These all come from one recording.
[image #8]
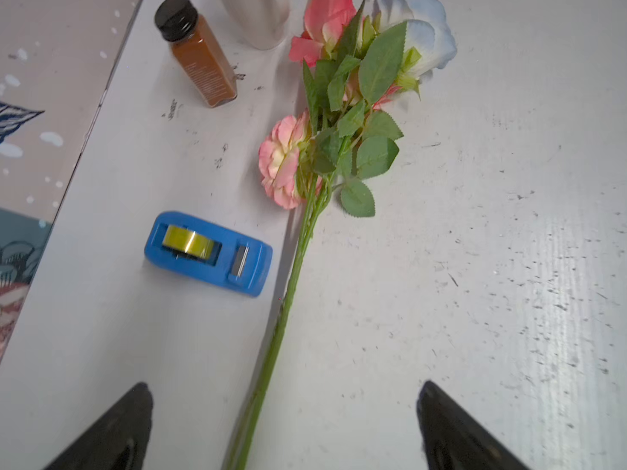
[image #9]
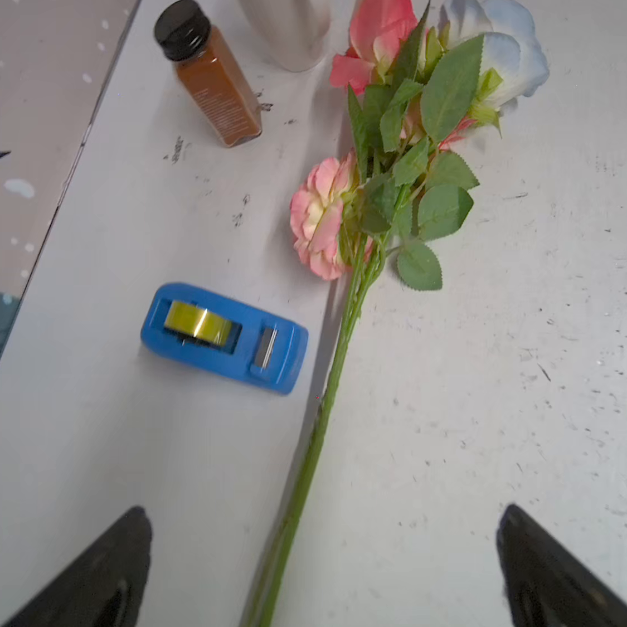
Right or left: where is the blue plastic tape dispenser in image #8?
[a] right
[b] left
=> b
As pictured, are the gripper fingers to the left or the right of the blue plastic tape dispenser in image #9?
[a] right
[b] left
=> a
